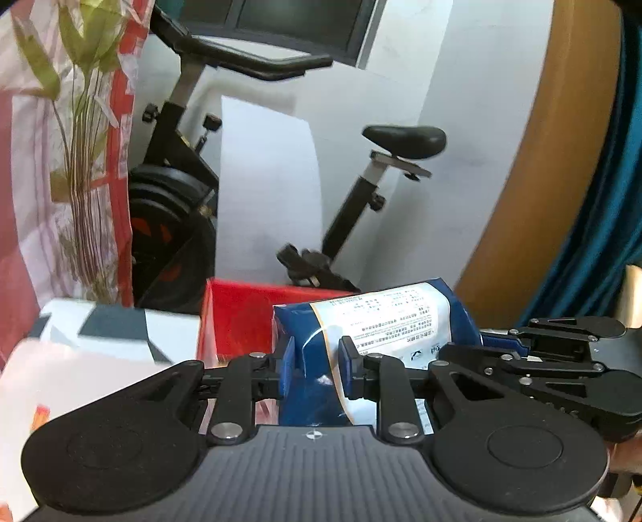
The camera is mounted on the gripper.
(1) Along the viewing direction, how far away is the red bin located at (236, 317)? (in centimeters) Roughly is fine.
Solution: Roughly 32 centimeters from the viewpoint.
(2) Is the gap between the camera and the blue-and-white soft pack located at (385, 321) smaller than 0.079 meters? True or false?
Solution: False.
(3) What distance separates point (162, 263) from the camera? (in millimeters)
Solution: It's roughly 813 millimeters from the lens.
